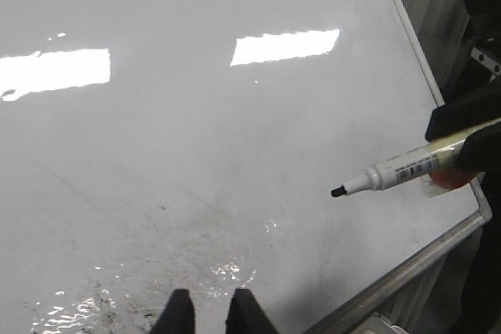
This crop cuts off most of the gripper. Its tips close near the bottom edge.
- the whiteboard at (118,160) distance to camera (inches): 11.1
- lateral move to align with the whiteboard (inches; count right as positive): -2.3
